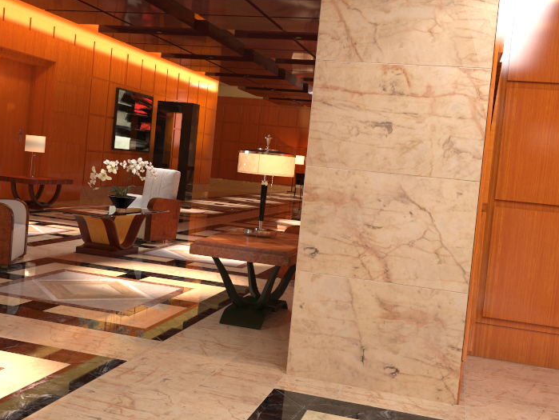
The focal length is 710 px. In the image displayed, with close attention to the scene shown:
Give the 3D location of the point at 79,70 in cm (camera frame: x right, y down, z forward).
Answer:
(-411, -286, 1430)

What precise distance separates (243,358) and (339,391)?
27.5 inches

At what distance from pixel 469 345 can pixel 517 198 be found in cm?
135

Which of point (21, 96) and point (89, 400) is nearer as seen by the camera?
point (89, 400)

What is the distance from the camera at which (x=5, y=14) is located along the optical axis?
12.0m

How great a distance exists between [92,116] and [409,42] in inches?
492

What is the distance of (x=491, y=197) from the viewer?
16.0 ft

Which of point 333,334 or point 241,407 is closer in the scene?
point 241,407

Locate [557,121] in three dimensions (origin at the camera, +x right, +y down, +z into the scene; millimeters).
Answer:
(1821, -586, 4742)

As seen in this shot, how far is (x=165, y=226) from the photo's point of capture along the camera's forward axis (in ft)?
30.5

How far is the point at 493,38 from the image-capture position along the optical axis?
3750mm

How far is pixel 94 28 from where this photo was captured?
15.0m

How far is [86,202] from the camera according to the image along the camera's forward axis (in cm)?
1465

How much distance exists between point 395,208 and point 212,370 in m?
1.37

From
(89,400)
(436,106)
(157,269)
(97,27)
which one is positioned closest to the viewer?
(89,400)

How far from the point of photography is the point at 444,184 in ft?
12.6

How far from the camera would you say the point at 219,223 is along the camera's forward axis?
12.7 metres

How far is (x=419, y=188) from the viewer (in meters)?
3.87

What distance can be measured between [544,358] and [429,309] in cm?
143

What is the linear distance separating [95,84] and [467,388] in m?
12.8

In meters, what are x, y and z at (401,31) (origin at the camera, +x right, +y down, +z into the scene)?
(0.66, -0.97, 3.86)

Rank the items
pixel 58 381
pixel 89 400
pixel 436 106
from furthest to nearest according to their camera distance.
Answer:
1. pixel 436 106
2. pixel 58 381
3. pixel 89 400

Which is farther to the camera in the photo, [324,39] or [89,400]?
[324,39]
